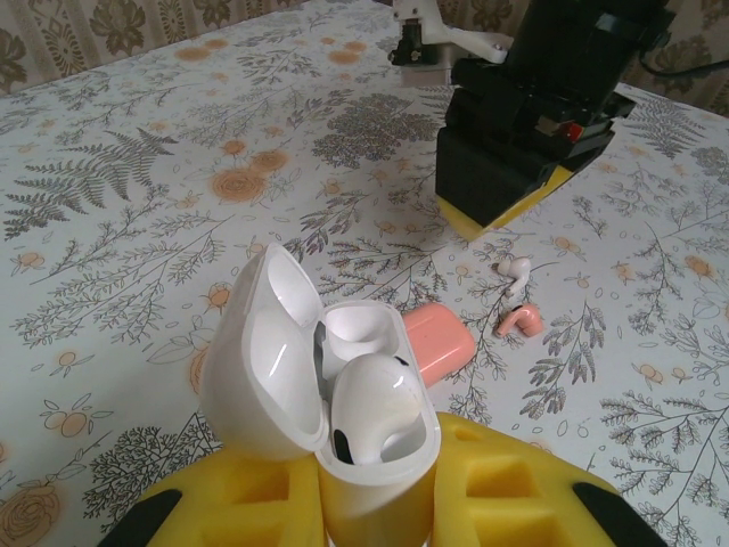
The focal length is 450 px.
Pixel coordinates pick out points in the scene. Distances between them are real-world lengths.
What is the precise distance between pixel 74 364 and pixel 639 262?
0.39 meters

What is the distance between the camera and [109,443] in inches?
8.67

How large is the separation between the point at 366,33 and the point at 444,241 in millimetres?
423

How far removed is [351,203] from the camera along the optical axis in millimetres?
363

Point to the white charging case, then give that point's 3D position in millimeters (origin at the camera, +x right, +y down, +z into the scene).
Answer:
[376, 456], at (1, 29, 71)

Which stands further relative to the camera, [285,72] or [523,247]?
[285,72]

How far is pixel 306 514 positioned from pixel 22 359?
0.27 m

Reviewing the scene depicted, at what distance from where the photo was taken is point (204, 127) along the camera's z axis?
0.42 metres

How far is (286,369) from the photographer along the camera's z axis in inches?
2.78

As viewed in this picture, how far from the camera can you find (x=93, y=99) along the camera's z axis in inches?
17.34

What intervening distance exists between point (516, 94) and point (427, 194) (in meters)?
0.18

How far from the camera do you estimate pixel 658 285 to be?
32.8cm

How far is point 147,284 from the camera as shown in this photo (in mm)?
290

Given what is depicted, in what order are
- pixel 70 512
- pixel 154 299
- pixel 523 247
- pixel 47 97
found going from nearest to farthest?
1. pixel 70 512
2. pixel 154 299
3. pixel 523 247
4. pixel 47 97

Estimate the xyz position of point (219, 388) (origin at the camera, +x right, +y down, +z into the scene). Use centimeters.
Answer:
(-2.2, 1.7, 6.6)

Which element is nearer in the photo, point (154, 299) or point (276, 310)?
point (276, 310)

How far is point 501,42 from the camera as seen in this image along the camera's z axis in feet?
0.78

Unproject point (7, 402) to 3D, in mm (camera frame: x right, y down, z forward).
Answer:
(-189, 67, 230)
